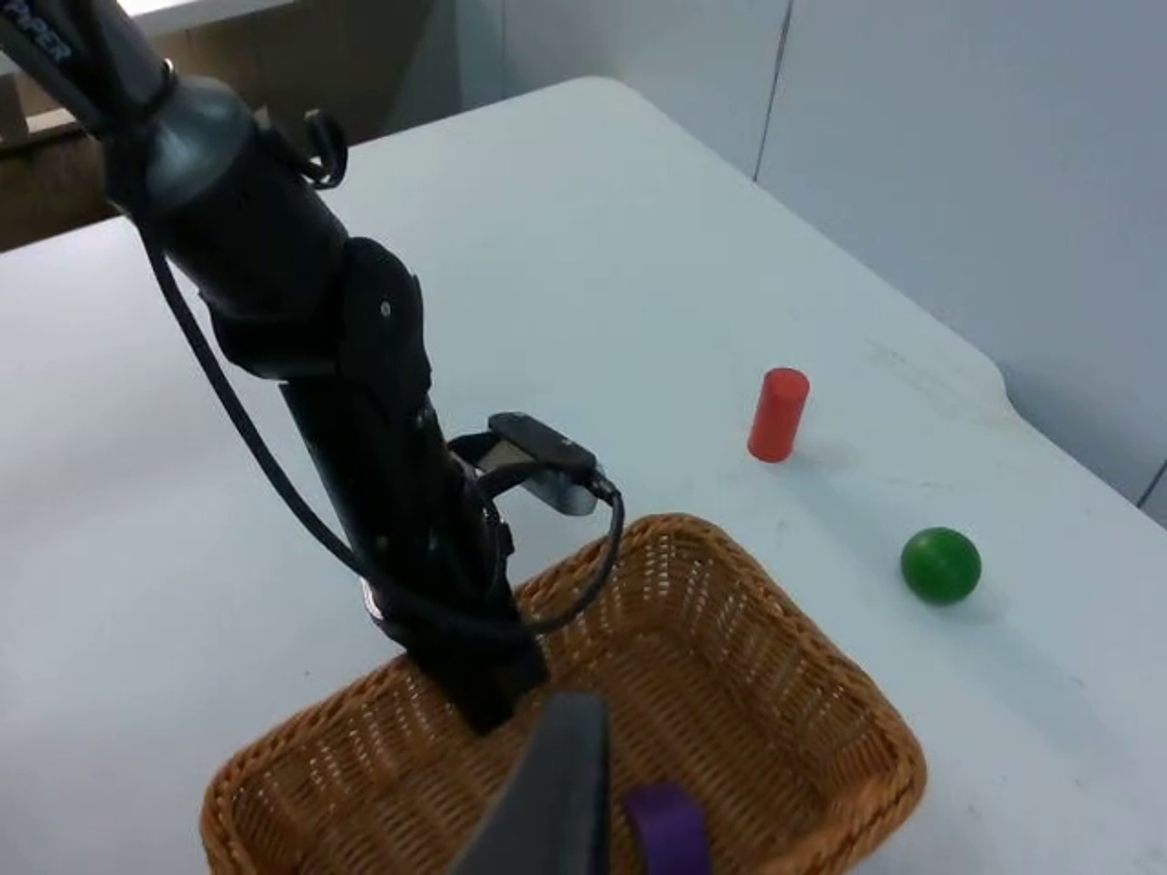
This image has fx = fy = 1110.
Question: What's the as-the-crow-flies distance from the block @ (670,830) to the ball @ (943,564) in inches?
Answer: About 9.4 inches.

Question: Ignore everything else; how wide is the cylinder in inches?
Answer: Approximately 1.1 inches.

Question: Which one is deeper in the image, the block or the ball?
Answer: The ball sits farther back.

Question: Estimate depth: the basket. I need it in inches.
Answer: Approximately 23.8 inches.

